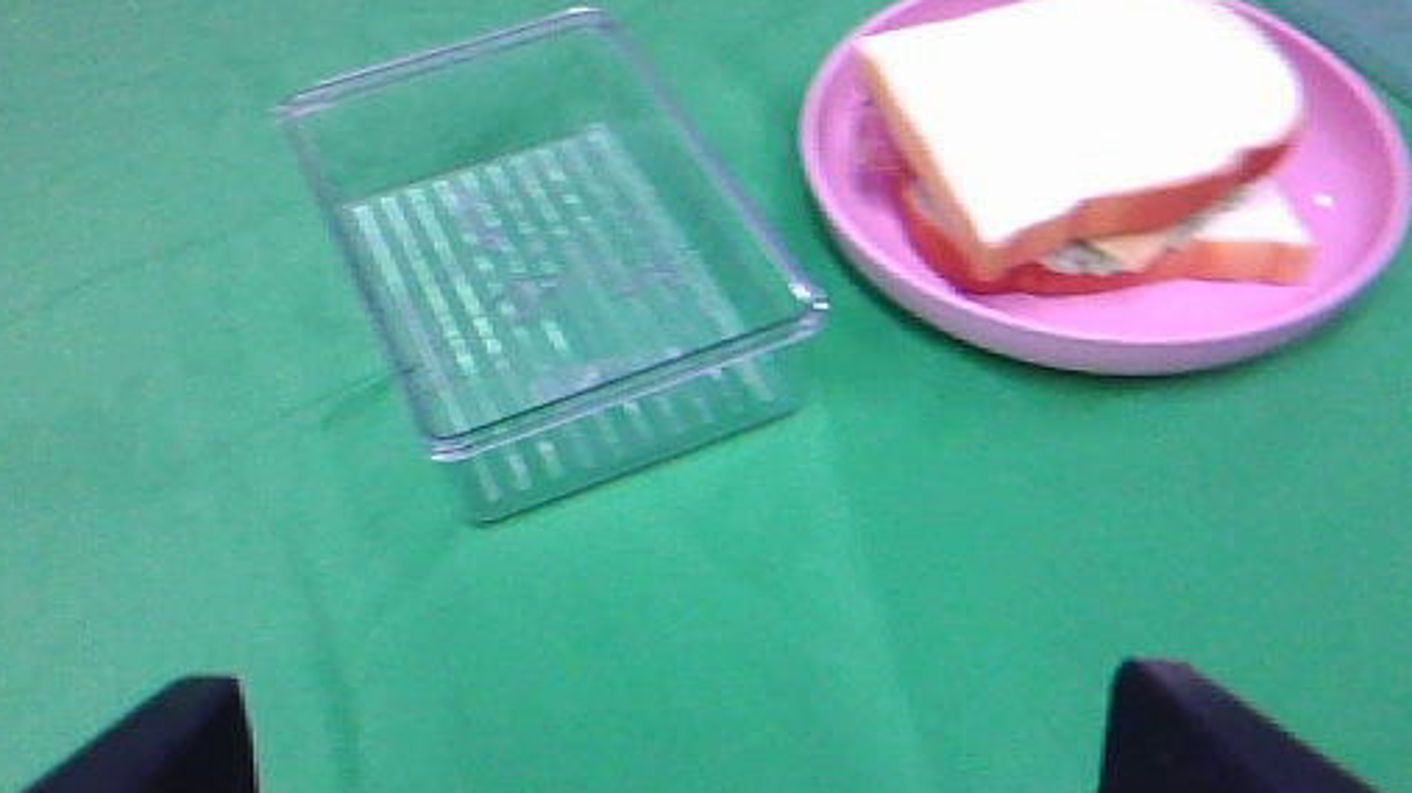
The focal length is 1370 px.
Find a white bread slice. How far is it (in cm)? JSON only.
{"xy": [1056, 118], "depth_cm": 47.5}
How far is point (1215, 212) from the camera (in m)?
0.482
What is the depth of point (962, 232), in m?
0.467
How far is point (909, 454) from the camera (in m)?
0.451
